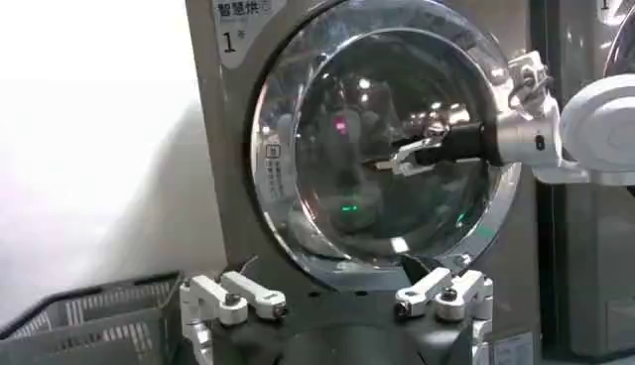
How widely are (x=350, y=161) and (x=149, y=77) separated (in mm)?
1131

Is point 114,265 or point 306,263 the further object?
point 114,265

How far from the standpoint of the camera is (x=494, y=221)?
0.653 m

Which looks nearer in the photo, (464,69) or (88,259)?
(464,69)

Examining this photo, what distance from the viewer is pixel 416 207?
65.8cm

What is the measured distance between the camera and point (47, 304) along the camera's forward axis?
1.049 metres

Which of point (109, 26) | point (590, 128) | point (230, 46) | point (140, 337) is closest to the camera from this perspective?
point (590, 128)

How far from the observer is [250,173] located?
1.850ft

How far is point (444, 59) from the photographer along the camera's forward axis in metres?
0.612

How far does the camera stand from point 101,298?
1.069 metres

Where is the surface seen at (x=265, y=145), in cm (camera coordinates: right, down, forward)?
(-9.0, -7.0, 55.5)

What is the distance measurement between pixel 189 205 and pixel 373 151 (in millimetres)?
1066

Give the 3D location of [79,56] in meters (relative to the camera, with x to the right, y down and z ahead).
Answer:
(-0.944, -0.517, 1.284)

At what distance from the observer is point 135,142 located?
136.3 cm

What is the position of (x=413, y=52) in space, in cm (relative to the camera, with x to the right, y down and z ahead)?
(17.5, -24.9, 60.3)

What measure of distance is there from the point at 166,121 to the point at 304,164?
102.6 centimetres

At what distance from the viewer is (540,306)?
2.545 feet

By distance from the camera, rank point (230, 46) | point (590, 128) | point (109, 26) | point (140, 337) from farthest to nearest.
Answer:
point (109, 26) > point (140, 337) > point (230, 46) > point (590, 128)

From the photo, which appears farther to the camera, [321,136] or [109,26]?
[109,26]

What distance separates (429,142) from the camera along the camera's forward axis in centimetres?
45.0

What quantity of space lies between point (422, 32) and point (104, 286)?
1.182 meters

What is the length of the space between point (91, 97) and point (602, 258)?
173.7 cm

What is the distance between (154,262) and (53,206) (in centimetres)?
44.9
